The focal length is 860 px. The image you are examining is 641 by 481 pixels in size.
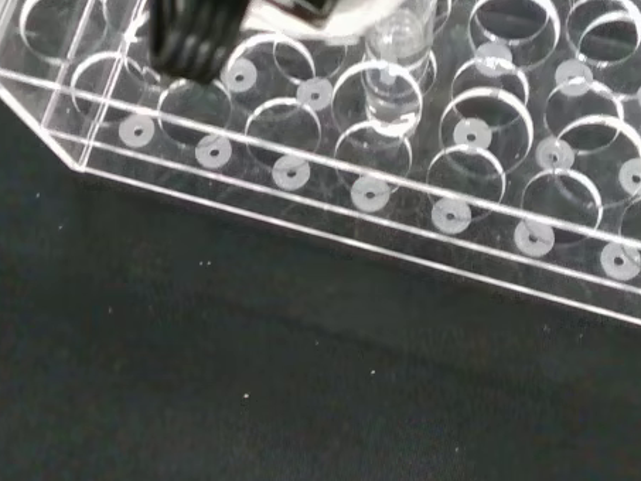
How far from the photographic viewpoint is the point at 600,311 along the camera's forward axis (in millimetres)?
241

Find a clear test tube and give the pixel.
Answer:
(396, 60)

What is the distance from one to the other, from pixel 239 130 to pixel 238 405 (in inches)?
3.10

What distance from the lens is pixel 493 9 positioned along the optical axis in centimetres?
25.7

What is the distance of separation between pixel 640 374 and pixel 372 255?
3.11 inches

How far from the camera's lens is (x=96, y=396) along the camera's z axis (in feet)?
0.79

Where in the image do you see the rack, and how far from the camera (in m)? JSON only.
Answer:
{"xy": [323, 215], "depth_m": 0.249}

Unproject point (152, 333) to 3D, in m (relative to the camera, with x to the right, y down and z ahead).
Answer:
(-0.047, 0.026, 0.244)

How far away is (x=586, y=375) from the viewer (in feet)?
0.78

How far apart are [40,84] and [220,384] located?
96 millimetres

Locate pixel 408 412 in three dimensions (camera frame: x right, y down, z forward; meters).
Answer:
(0.024, 0.047, 0.237)

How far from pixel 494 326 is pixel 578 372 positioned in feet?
0.08

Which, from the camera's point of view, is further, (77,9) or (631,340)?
(631,340)

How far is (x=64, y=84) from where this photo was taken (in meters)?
0.20

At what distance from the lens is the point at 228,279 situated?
247mm

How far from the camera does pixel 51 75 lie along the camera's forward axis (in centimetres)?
19.9

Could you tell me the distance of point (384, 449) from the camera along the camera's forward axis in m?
0.23

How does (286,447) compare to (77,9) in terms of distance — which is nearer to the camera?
(77,9)
